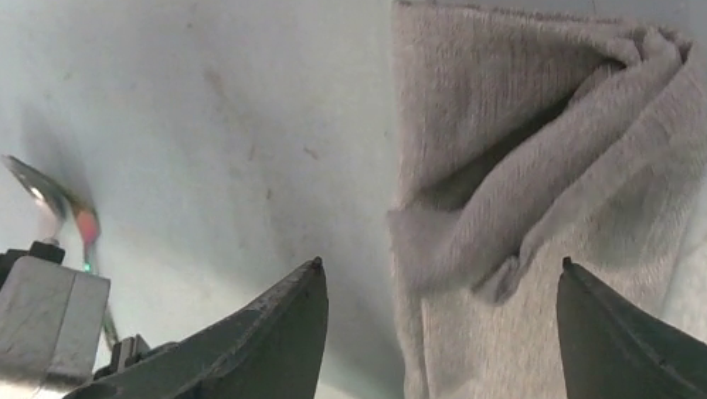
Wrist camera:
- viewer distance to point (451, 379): 21.1 centimetres
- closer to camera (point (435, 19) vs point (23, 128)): Point (435, 19)
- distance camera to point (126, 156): 34.1 centimetres
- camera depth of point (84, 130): 36.1 centimetres
